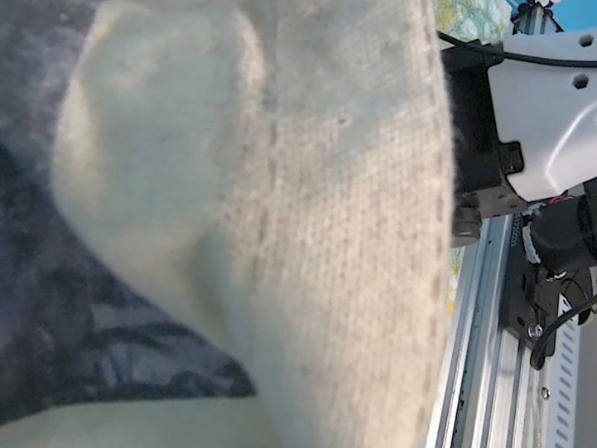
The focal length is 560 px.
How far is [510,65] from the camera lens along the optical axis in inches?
9.32

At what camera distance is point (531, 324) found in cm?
51.2

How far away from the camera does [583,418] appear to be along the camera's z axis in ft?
1.770

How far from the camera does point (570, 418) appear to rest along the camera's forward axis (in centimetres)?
52.6

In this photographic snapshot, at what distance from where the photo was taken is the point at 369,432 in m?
0.081

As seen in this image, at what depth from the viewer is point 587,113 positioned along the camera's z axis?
0.217 m

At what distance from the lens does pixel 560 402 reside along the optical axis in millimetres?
526
